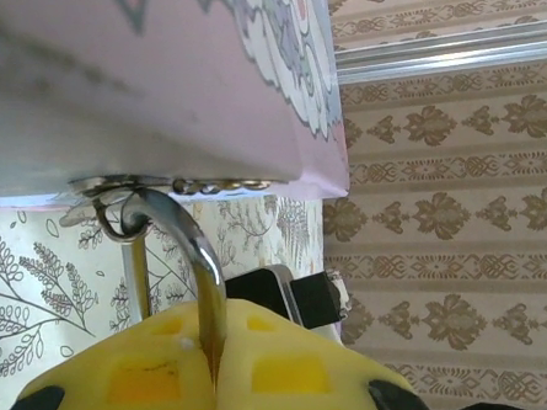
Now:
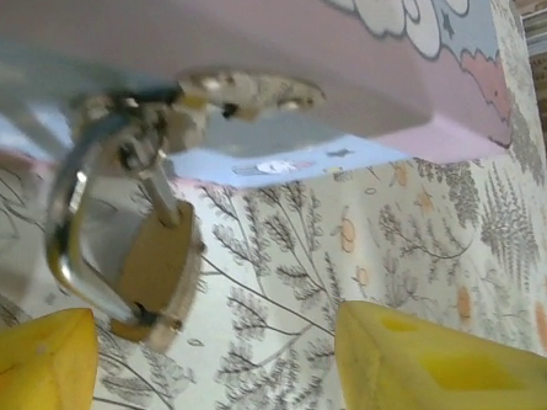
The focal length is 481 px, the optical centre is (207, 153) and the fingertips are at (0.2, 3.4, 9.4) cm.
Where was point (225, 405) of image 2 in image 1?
[115, 324]
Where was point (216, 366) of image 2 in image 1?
[112, 294]
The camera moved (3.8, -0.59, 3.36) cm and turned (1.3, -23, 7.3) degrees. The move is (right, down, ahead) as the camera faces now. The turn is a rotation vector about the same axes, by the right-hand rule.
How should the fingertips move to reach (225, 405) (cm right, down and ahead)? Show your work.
In image 1: (115, 324)
Lens distortion: small
Without the rotation = (115, 324) rotated by (-1.3, 23, -7.3) degrees = (334, 337)
Shift in x = 334 - 225 = 109 px
Pixels from centre = 334 - 207 = 127 px
Depth = (focal length · move right - pixels from centre · move ahead) / shift = (481 · 3.8 - 127 · 3.36) / 109 = (1827.8 - 426.72) / 109 = 1401.08 / 109 = 12.9 cm
Right of the camera = (x - centre x) · depth / focal length = (225 - 207) · 12.9 / 481 = 0.5 cm
Down from the camera = (y - centre y) · depth / focal length = (405 - 153) · 12.9 / 481 = 6.8 cm
From the fingertips = (right, down, depth) - fingertips = (0.5, 6.8, 12.9) - (0.2, 3.4, 9.4) = (0.3, 3.4, 3.5) cm
If I closed now, would that point be between the fingertips? no
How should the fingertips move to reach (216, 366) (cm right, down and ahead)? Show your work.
In image 1: (112, 294)
Lens distortion: small
Without the rotation = (112, 294) rotated by (-1.3, 23, -7.3) degrees = (327, 306)
Shift in x = 327 - 216 = 111 px
Pixels from centre = 327 - 207 = 120 px
Depth = (focal length · move right - pixels from centre · move ahead) / shift = (481 · 3.8 - 120 · 3.36) / 111 = (1827.8 - 403.2) / 111 = 1424.6 / 111 = 12.8 cm
Right of the camera = (x - centre x) · depth / focal length = (216 - 207) · 12.8 / 481 = 0.2 cm
Down from the camera = (y - centre y) · depth / focal length = (366 - 153) · 12.8 / 481 = 5.7 cm
From the fingertips = (right, down, depth) - fingertips = (0.2, 5.7, 12.8) - (0.2, 3.4, 9.4) = (0.0, 2.3, 3.4) cm
If I closed now, would that point be between the fingertips? no
